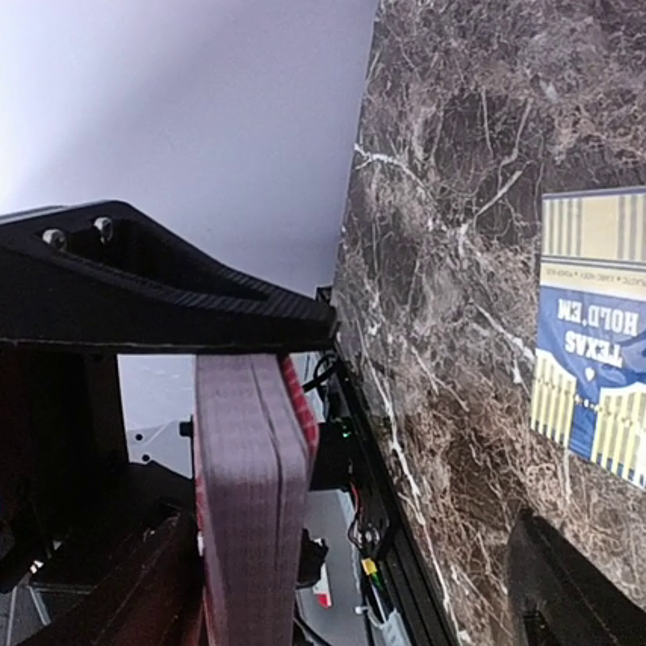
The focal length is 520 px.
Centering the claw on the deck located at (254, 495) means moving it 1.3 cm left and 3.4 cm up.
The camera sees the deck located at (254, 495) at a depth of 6.4 cm.
